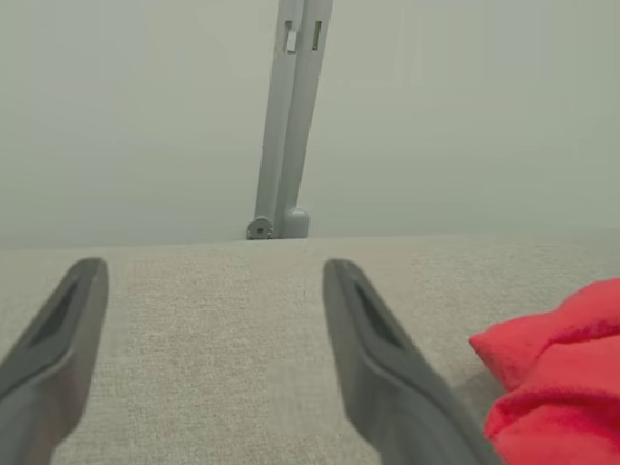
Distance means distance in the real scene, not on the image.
Question: Compute the norm of the vector from the spot at (393, 94) to the spot at (120, 59).
Answer: 36.5 cm or so.

Question: Check whether the distance from the camera to the spot at (120, 59) is below 25 cm.
Answer: No

Question: Which has the larger distance to the camera, the spot at (145, 82) or the spot at (155, 427)?
Answer: The spot at (145, 82) lies farther out.

Question: What's the distance to the spot at (340, 307) from the camera position?
Answer: Depth: 10.1 cm.

Question: Distance of the spot at (393, 94) from the lens?
Answer: About 76.9 cm from the camera.

Question: How far away from the viewer does the spot at (166, 398) sit?
Answer: Maybe 27.4 cm.

Question: how far is it the spot at (166, 398) to the spot at (608, 256)
Answer: Roughly 43.2 cm in a straight line.

Question: Work out how far the spot at (608, 256) is from the camera's viewpoint.
Answer: That's 53.8 cm.

